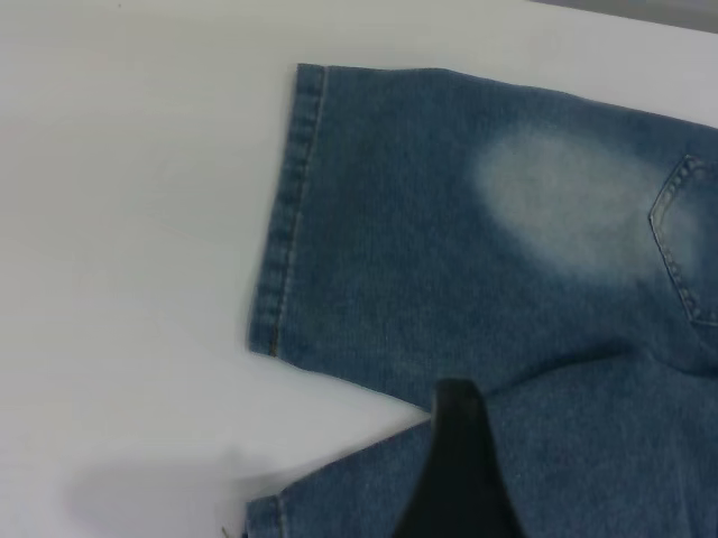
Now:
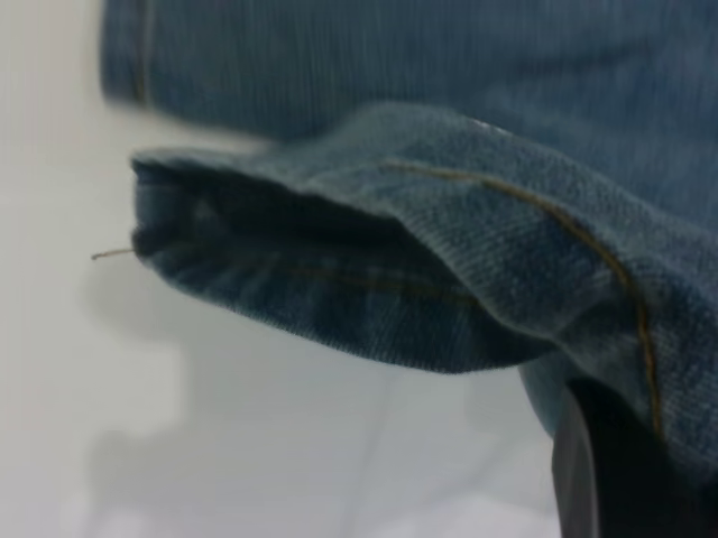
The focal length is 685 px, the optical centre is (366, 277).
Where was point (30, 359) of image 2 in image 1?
[178, 500]
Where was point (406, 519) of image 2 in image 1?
out of view
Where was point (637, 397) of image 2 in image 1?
on the gripper
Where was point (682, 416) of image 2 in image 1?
on the gripper
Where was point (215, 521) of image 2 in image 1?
out of view
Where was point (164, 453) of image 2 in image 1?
out of view
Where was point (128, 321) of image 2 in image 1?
[248, 478]
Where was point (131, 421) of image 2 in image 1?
out of view
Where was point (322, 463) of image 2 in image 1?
out of view
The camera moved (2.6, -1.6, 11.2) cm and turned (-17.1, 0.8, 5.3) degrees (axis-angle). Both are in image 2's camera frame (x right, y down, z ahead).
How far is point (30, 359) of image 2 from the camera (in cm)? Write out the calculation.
In image 1: (178, 500)
Lens distortion: small
Without the rotation = (178, 500) rotated by (17.1, -0.8, -5.3) degrees = (189, 305)
Parallax in x = 189 − 30 = 159 px
Pixels from centre = 189 − 366 = -177 px
Depth = (focal length × move right − pixels from centre × move ahead) / parallax = (685 × 2.6 − (-177) × 11.2) / 159 = (1781 − (-1982.4)) / 159 = 3763.4 / 159 = 23.7 cm
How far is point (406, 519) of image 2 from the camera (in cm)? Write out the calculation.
In image 1: out of view, so can't triangulate
Depth by eye ≈ 26.8 cm
